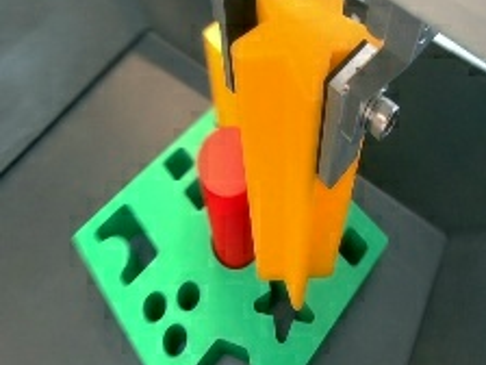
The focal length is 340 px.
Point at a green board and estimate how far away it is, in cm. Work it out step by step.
Pixel: (157, 220)
Endpoints: (102, 211), (311, 354)
Apparent span = √((311 − 102)² + (354 − 211)²) = 253 px
True span ≈ 23.7 cm
Distance = focal length × true span / apparent span = 340 × 23.7 / 253 = 31.8 cm
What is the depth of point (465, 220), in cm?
38.2
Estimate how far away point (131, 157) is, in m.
0.443
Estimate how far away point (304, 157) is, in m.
0.137
